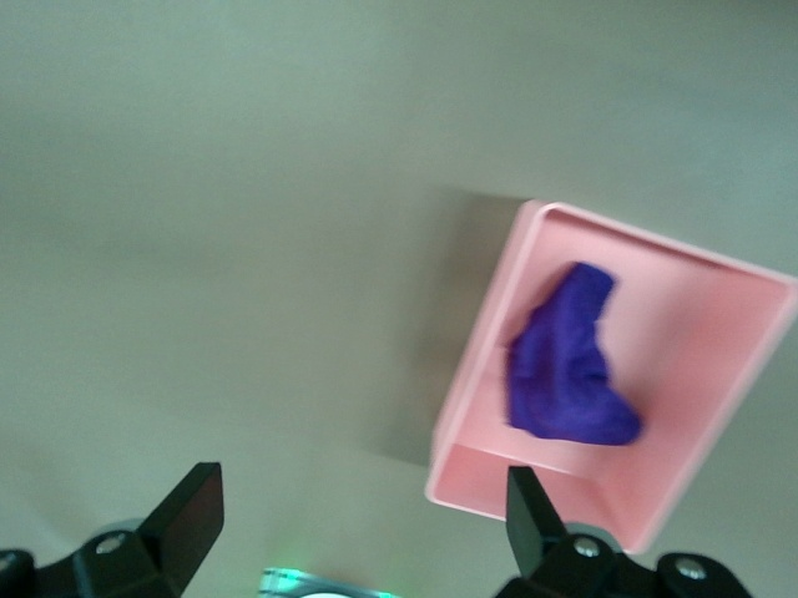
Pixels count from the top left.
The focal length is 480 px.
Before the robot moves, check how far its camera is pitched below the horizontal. 70°.
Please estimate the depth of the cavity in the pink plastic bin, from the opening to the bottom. 0.093 meters.
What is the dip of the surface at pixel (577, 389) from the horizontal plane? 33°.
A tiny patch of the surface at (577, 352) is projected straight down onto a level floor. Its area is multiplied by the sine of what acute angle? 69°.
